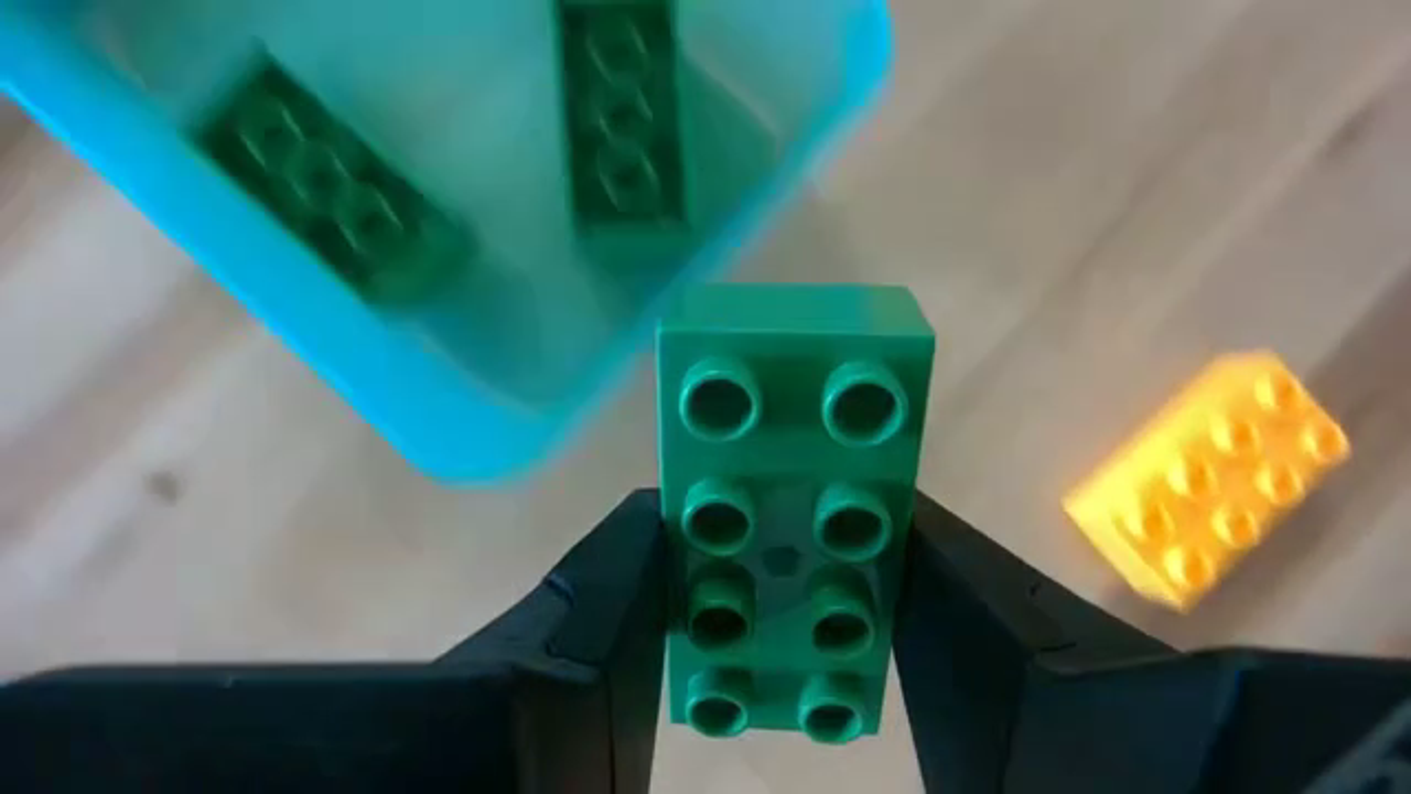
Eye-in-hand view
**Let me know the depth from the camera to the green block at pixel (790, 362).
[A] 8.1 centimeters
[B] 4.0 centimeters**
A

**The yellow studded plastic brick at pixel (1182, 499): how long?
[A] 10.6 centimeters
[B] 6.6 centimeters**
B

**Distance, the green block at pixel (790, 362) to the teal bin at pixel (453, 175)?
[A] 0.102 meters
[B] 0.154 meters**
B

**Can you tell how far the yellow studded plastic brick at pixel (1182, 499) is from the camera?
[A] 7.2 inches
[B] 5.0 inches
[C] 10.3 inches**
A

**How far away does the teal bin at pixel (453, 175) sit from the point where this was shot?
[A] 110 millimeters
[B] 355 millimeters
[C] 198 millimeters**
C

